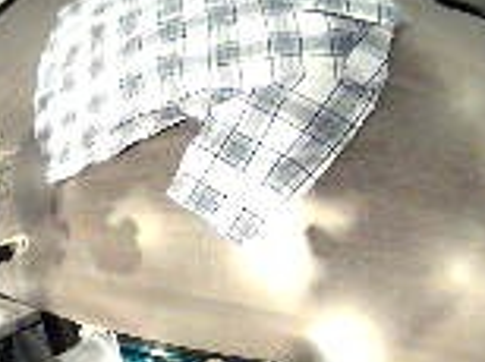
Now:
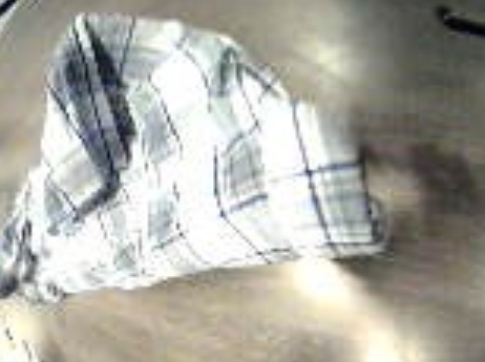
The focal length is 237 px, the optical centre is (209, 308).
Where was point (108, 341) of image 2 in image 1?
[105, 190]
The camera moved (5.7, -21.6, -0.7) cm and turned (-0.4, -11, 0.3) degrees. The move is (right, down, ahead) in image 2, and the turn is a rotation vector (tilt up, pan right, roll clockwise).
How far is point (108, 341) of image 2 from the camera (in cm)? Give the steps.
Same point in image 1: (105, 190)
Lens distortion: too large to triangulate
Depth by eye ≈ 32.5 cm
